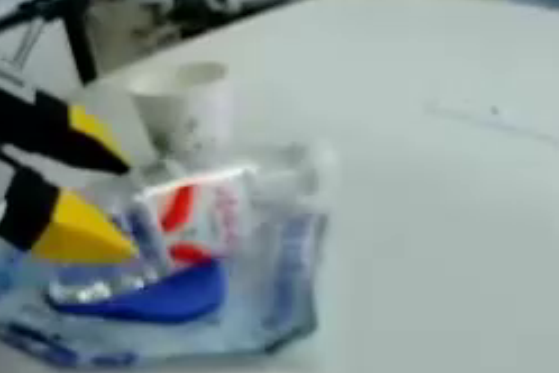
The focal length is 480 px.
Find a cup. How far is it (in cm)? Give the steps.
Position in the image: (185, 102)
Edge pixels: (141, 120), (229, 103)
Size in the image = √((229 - 141)² + (120 - 103)²) = 90 px
True size ≈ 6.1 cm
Distance from the camera = focal length · true size / size in the image = 480 · 6.1 / 90 = 32.5 cm
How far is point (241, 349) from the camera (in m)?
0.209
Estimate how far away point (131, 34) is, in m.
4.164
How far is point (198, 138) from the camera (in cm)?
32.1
